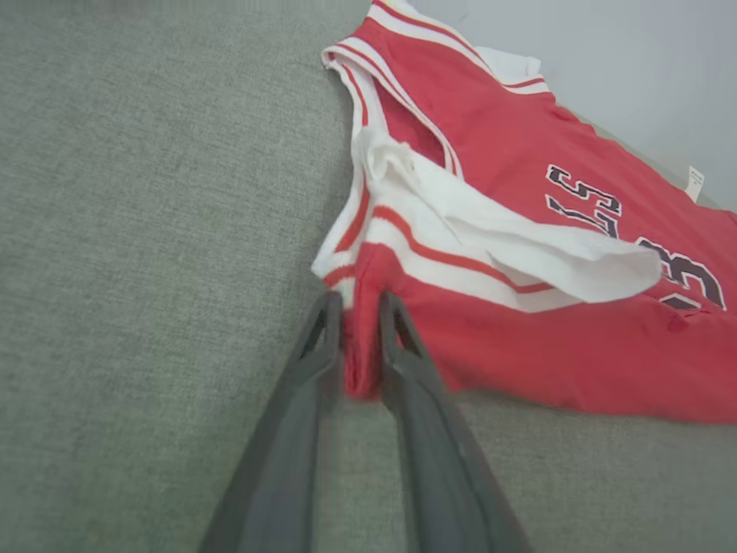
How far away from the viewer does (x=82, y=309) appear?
96 millimetres

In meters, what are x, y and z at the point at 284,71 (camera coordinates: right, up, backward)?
(-0.041, 0.100, -0.181)

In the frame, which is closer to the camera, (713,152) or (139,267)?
(139,267)

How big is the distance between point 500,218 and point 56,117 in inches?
6.35

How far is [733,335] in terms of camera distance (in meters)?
0.225

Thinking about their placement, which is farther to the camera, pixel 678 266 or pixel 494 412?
pixel 678 266

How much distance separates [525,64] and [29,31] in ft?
1.049

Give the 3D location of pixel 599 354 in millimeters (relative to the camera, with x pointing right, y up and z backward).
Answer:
(107, -36, -176)

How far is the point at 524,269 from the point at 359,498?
97 millimetres

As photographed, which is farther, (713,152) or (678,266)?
(713,152)

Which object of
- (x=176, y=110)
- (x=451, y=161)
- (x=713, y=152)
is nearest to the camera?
(x=176, y=110)

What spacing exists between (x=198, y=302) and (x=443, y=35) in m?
0.235

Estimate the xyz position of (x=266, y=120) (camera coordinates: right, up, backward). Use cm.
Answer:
(-4.4, 6.6, -15.7)

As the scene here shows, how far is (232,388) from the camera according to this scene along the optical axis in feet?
0.344

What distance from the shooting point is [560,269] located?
0.475 feet

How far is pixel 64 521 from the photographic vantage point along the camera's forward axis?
3.10 inches

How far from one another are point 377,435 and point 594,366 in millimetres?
112

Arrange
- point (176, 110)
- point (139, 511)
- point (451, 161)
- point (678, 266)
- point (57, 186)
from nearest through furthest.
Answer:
point (139, 511), point (57, 186), point (176, 110), point (451, 161), point (678, 266)

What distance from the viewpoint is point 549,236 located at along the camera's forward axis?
14.6 cm

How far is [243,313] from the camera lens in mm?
115

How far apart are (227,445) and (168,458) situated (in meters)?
0.015

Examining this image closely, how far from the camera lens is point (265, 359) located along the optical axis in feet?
0.367

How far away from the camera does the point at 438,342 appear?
0.126m
